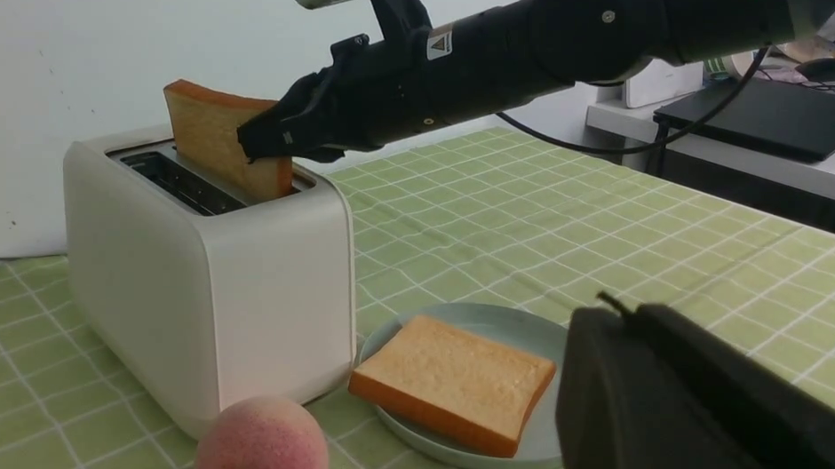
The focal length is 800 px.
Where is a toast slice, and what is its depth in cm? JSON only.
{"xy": [444, 378], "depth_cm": 56.6}
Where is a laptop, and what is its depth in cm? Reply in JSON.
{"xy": [788, 121], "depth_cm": 121.2}
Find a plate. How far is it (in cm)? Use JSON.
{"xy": [507, 325], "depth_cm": 67.5}
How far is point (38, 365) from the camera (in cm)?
62.9
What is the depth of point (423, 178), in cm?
105.1
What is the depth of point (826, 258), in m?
0.857
